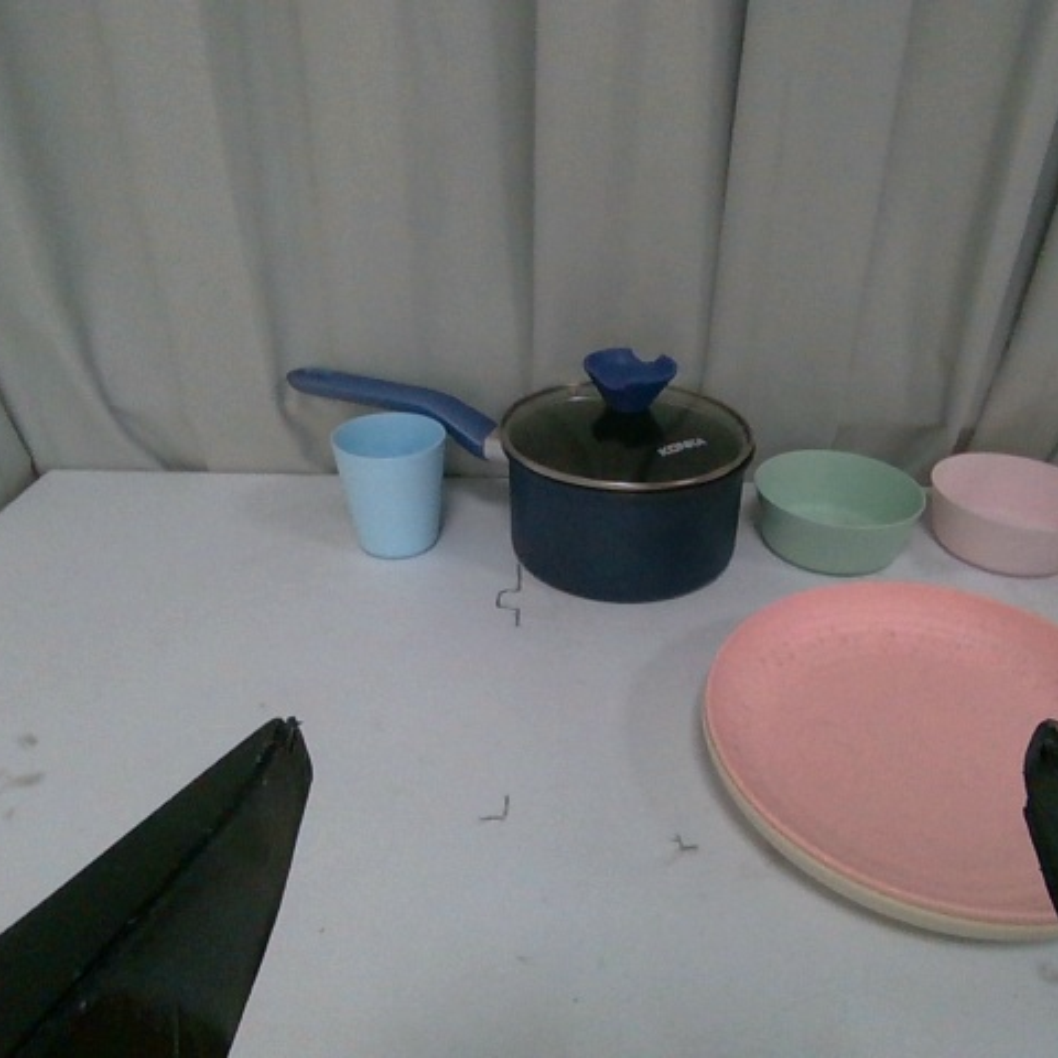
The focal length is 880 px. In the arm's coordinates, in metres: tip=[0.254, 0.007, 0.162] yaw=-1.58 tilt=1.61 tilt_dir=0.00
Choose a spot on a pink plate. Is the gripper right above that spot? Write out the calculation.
Pink plate: at (942, 726)
Where the gripper would land: below the image
Gap right in the image ≈ 0.199 m
Gap up in the image ≈ 0.288 m
Image right, in the arm's axes = (cos(yaw), sin(yaw)) = (cos(-1.58), sin(-1.58)) = (-0.009, -1.000)
Image up, in the arm's axes = (-sin(yaw), cos(yaw)) = (1.000, -0.009)
Move = gap right × image right + gap up × image up = 0.199 × (-0.009, -1.000) + 0.288 × (1.000, -0.009) = (0.286, -0.202) m
Target = tip + move = (0.254, 0.007) + (0.286, -0.202) = (0.540, -0.195) m
Length of the move = √(0.286² + (-0.202)²) = 0.350 m
Lined up (within 0.02 m)? 0.350 ≥ 0.02, so no
